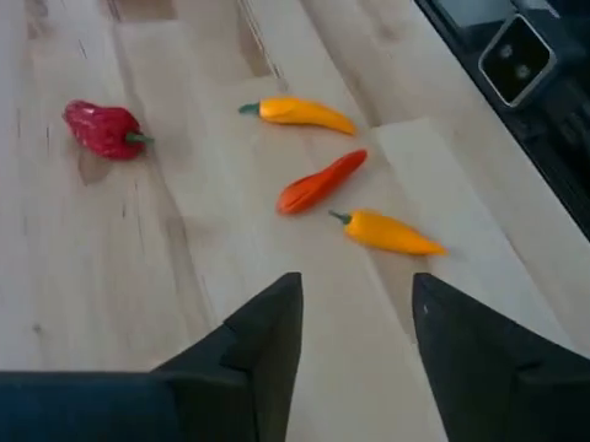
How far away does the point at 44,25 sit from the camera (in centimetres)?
25.5

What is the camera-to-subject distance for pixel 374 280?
198 mm

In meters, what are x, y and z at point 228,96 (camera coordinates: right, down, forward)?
(-0.040, -0.075, 0.243)

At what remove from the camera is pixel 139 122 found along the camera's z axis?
228mm

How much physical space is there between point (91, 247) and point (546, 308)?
0.230 metres

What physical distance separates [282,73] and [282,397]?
0.221m

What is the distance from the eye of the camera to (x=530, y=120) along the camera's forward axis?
9.88 inches

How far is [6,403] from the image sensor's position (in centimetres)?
3.7

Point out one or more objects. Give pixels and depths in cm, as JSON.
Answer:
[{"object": "red pepper", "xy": [102, 129], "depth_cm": 20.3}]

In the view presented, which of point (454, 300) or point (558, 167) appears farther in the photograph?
point (558, 167)

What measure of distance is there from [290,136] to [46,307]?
0.147 m

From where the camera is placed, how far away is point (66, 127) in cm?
22.2

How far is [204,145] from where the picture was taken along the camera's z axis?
225mm

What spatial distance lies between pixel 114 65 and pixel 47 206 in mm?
98

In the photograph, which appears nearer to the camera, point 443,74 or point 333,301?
point 333,301

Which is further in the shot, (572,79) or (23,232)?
(572,79)

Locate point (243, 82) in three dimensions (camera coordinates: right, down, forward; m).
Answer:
(-0.031, -0.086, 0.250)

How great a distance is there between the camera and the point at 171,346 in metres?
0.175
